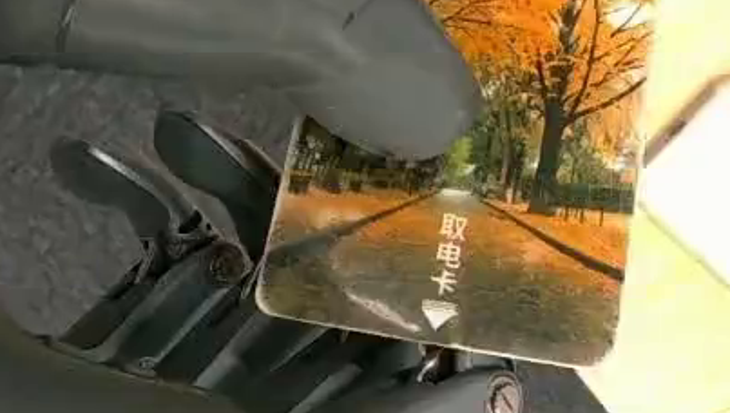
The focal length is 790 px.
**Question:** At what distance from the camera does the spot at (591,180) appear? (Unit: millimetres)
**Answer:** The camera is 117 millimetres from the spot at (591,180).

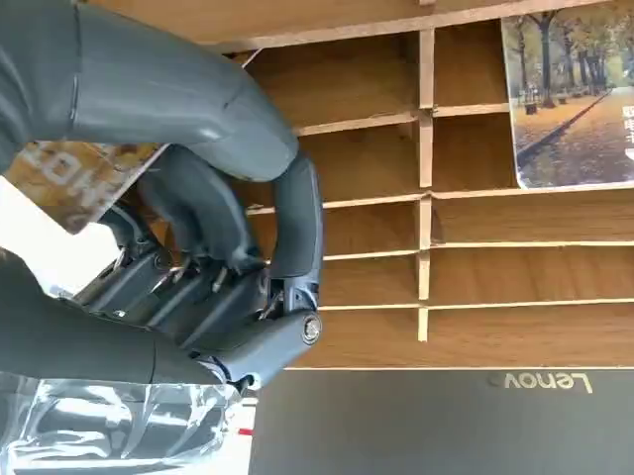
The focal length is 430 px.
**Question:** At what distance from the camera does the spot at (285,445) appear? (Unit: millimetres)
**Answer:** The camera is 262 millimetres from the spot at (285,445).

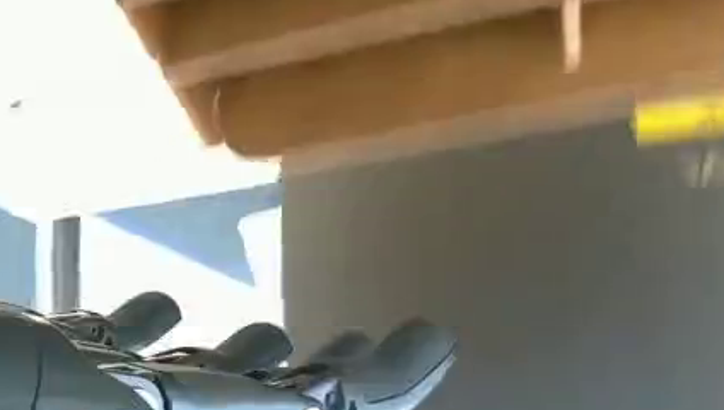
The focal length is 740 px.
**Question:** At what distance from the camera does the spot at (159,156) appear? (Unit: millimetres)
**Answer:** The camera is 548 millimetres from the spot at (159,156).

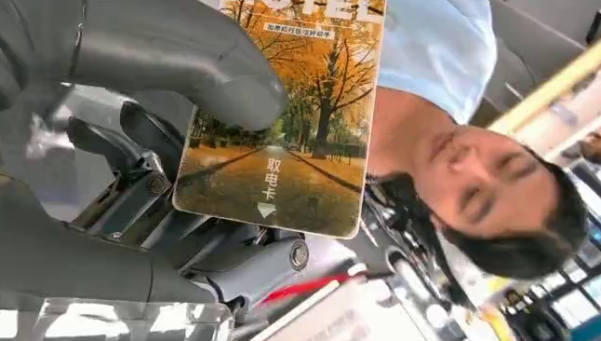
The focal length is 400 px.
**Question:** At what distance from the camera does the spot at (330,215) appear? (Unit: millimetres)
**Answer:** The camera is 118 millimetres from the spot at (330,215).

